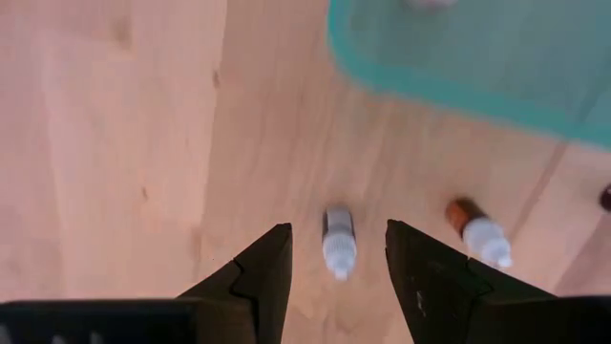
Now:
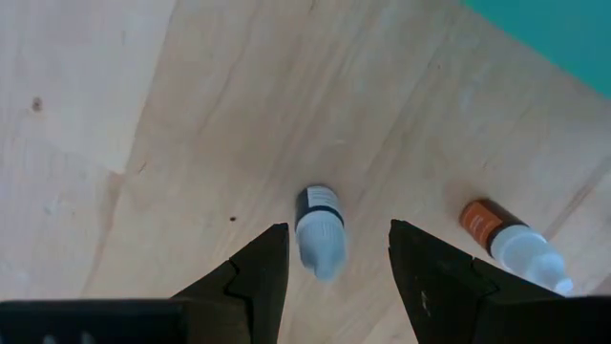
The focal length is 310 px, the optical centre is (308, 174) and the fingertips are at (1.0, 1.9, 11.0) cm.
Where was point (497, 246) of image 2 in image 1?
[466, 234]
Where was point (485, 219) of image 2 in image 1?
[458, 215]
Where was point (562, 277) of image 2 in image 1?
[508, 254]
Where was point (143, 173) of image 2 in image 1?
[214, 221]
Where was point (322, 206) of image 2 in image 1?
[336, 223]
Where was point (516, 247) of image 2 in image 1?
[478, 235]
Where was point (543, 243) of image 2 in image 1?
[497, 230]
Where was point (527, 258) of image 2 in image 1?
[485, 242]
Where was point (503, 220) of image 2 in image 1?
[471, 215]
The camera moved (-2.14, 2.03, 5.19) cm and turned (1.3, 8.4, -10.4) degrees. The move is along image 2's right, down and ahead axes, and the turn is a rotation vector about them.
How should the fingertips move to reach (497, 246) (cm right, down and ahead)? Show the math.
In image 1: (466, 234)
Lens distortion: small
Without the rotation = (466, 234) rotated by (-1.3, -8.4, 10.4) degrees = (400, 260)
Shift in x = 400 - 497 = -97 px
Pixels from centre = 400 - 308 = 92 px
Depth = (focal length * move right - pixels from centre * move ahead) / shift = (310 * (-2.14) - 92 * 5.19) / (-97) = (-663.4 - 477.48) / (-97) = -1140.88 / (-97) = 11.8 cm
Right of the camera = (x - centre x) * depth / focal length = (497 - 308) * 11.8 / 310 = 7.2 cm
Down from the camera = (y - centre y) * depth / focal length = (246 - 174) * 11.8 / 310 = 2.7 cm
Offset = (right, down, depth) - fingertips = (7.2, 2.7, 11.8) - (1.0, 1.9, 11.0) = (6.2, 0.8, 0.8) cm
Would closing now pinch that exact spot? no
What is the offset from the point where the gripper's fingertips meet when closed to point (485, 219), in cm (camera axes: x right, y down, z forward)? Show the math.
In image 1: (458, 215)
Lens distortion: small
Without the rotation = (458, 215) rotated by (-1.3, -8.4, 10.4) degrees = (396, 241)
Shift in x = 396 - 485 = -89 px
Pixels from centre = 396 - 308 = 88 px
Depth = (focal length * move right - pixels from centre * move ahead) / shift = (310 * (-2.14) - 88 * 5.19) / (-89) = (-663.4 - 456.72) / (-89) = -1120.12 / (-89) = 12.6 cm
Right of the camera = (x - centre x) * depth / focal length = (485 - 308) * 12.6 / 310 = 7.2 cm
Down from the camera = (y - centre y) * depth / focal length = (219 - 174) * 12.6 / 310 = 1.8 cm
Offset = (right, down, depth) - fingertips = (7.2, 1.8, 12.6) - (1.0, 1.9, 11.0) = (6.2, -0.1, 1.6) cm
Would closing now pinch that exact spot? no
